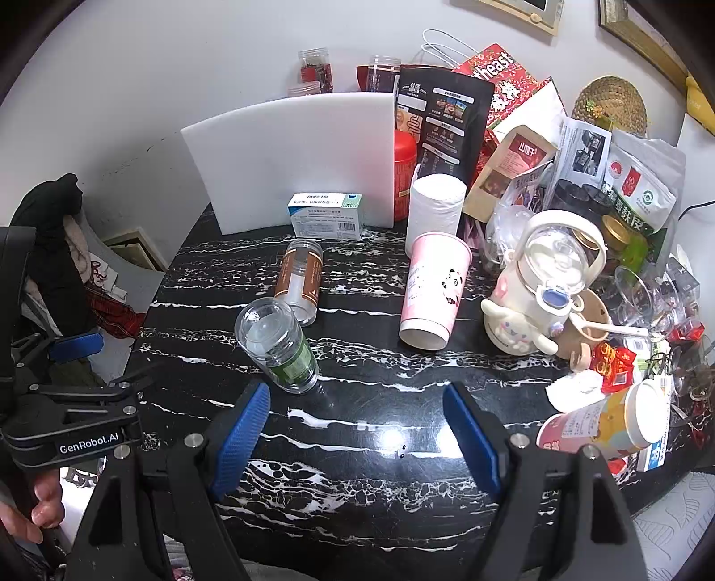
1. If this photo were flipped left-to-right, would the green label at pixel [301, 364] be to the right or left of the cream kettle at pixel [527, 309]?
right
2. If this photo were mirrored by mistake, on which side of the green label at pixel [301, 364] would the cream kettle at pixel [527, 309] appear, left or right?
left
